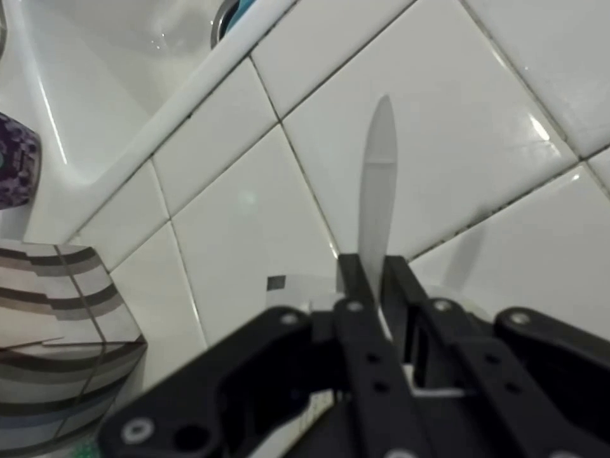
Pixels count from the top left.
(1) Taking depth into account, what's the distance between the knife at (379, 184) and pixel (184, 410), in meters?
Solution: 0.11 m
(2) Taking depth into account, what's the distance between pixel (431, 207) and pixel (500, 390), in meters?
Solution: 0.14 m
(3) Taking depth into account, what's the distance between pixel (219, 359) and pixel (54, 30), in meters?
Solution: 0.62 m
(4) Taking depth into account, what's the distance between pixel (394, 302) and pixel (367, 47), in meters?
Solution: 0.16 m
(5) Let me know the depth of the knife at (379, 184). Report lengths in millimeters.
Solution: 166 mm
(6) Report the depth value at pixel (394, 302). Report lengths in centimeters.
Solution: 15 cm
